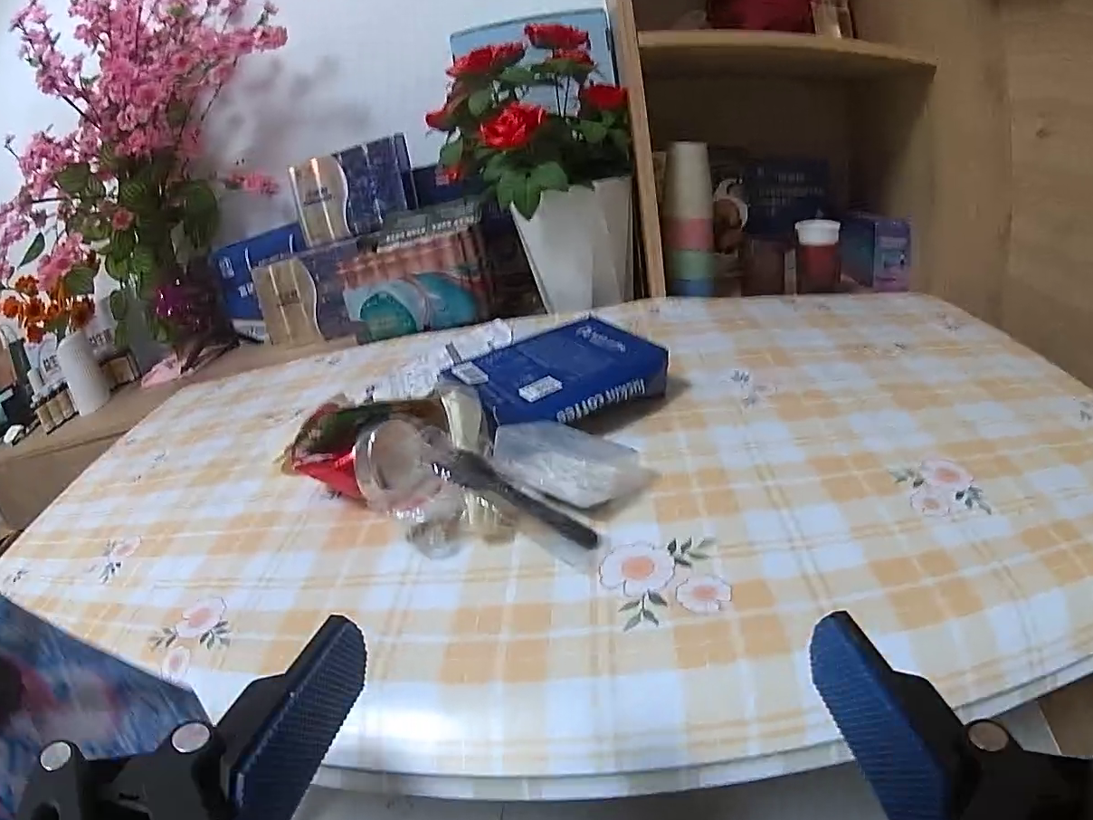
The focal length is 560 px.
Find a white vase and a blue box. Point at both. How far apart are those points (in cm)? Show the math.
White vase: at (576, 239), depth ≈ 67.6 cm
Blue box: at (576, 369), depth ≈ 41.9 cm
Gap in the image plane ≈ 21.9 cm
Depth gap = 67.6 - 41.9 = 25.7 cm
Straight-line distance = √(gap in the image plane² + depth gap²) = √(21.9² + 25.7²) = 33.8 cm
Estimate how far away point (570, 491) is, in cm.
31.9
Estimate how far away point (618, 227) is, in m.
0.691
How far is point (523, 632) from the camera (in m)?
0.253
